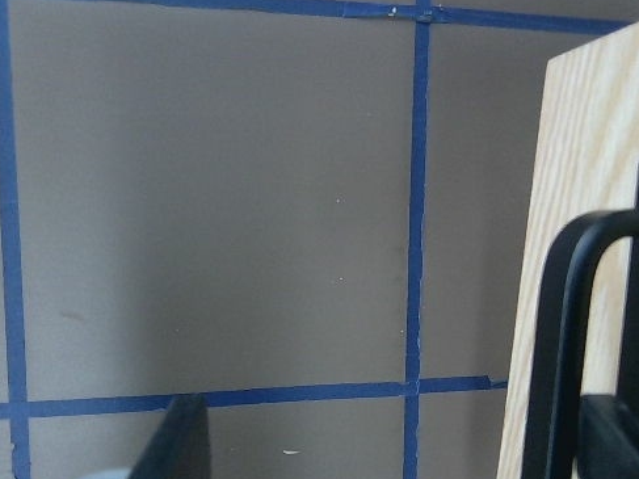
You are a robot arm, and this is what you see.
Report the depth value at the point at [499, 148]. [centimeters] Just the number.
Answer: 39.5
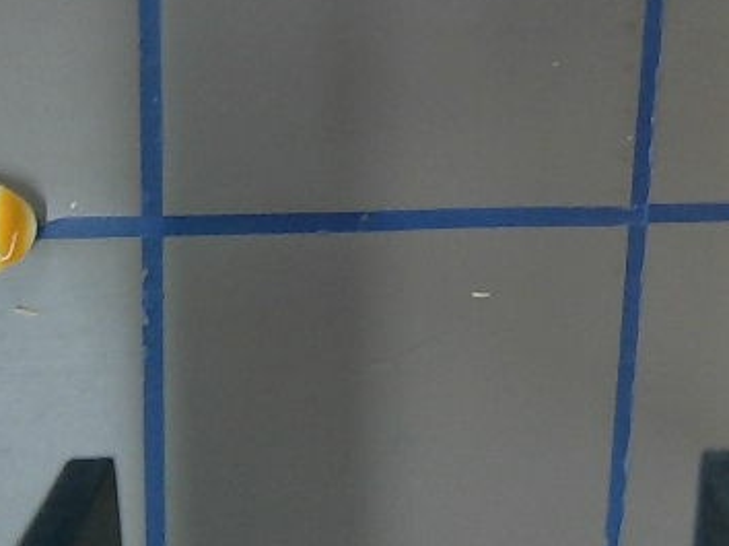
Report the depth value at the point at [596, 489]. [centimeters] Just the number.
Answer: 51.4
